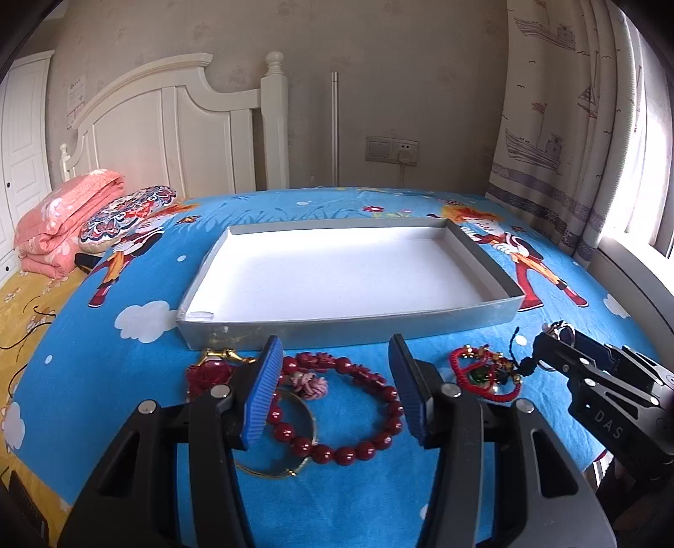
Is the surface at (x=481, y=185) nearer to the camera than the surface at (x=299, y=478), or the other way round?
surface at (x=299, y=478)
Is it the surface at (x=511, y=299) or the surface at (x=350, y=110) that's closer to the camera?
surface at (x=511, y=299)
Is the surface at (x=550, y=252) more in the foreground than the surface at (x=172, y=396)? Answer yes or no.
No
